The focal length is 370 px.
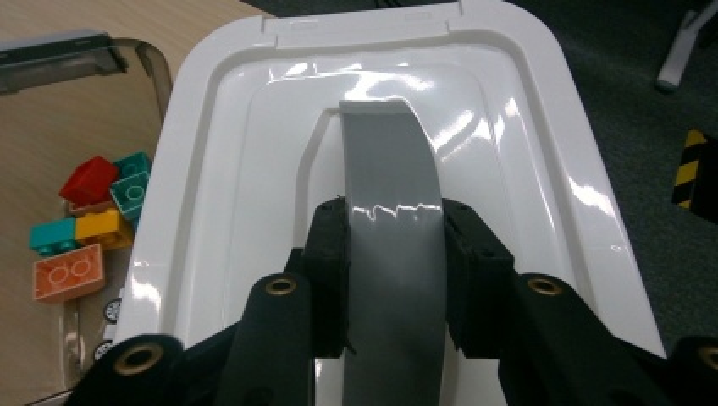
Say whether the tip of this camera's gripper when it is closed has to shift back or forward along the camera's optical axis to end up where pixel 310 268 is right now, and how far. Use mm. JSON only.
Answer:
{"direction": "back", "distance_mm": 40}

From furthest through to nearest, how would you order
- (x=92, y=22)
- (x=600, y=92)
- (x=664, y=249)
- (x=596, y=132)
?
(x=600, y=92) → (x=596, y=132) → (x=664, y=249) → (x=92, y=22)

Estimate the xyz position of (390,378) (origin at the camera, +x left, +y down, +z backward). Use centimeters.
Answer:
(-0.7, 4.1, -8.5)

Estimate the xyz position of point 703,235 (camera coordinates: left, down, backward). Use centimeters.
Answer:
(-100.6, 9.7, -106.6)

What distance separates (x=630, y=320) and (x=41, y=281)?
362 mm

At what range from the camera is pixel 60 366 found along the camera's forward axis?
27.7 cm

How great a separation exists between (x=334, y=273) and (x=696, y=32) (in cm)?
205.0

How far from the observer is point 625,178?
1.145m

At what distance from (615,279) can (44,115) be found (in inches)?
14.56

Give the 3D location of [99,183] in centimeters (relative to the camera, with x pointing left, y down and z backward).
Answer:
(21.9, -1.6, -30.9)

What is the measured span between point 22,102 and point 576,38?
1725 mm

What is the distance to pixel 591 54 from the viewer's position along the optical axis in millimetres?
1410

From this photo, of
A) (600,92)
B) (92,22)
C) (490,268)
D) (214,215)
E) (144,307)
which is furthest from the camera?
(600,92)

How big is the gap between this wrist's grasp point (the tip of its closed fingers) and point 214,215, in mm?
73

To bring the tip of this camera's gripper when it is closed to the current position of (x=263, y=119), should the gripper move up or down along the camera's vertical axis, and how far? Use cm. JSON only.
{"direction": "up", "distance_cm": 4.5}

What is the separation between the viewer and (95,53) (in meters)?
0.258

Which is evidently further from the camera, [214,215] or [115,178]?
[115,178]

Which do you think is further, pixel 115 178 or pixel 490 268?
pixel 115 178

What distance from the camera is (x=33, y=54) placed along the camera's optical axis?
0.254m

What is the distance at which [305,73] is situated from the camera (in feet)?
0.577

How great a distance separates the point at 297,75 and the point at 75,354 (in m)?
0.278

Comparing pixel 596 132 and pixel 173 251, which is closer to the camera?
pixel 173 251

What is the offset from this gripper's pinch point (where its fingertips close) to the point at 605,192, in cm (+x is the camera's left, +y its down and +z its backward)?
(-7.1, -1.0, -0.5)

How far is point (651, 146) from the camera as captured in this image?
121.3 cm

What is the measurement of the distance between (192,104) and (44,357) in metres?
0.258

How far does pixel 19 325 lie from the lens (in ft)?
0.948

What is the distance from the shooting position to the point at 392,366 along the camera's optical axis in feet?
0.277
